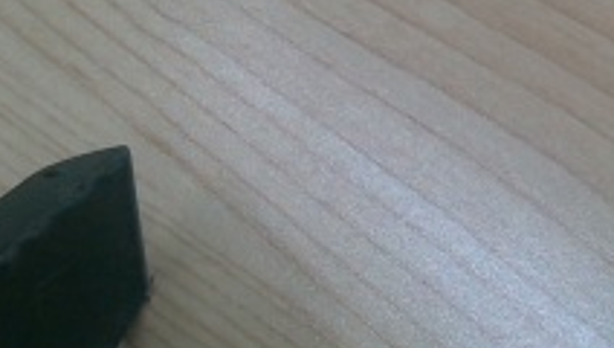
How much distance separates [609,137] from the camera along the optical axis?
101mm

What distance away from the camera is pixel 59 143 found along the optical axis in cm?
11.4

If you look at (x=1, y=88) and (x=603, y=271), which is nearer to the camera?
(x=603, y=271)

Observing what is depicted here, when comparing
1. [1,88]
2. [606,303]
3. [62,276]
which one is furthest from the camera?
[1,88]

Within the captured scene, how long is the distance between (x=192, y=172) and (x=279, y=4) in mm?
36

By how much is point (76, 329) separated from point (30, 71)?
0.064 m

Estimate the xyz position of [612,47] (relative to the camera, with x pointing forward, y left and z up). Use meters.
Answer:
(0.107, -0.056, 0.023)

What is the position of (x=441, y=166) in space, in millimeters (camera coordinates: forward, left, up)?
(103, -23, 1)

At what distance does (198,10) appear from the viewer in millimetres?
121

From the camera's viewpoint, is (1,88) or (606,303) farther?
(1,88)

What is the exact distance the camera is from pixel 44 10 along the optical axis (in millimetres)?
125

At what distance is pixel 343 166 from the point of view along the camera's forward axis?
105 mm

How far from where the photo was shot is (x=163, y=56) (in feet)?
0.387

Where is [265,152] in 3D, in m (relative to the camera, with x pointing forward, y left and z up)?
(0.108, 0.007, 0.004)

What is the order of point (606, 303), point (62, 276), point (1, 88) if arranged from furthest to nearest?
point (1, 88), point (606, 303), point (62, 276)

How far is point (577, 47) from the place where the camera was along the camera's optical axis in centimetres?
10.8

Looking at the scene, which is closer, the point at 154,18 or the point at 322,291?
the point at 322,291

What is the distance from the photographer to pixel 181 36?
11.9 cm

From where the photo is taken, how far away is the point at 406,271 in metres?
0.097

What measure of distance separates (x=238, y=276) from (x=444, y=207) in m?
0.034
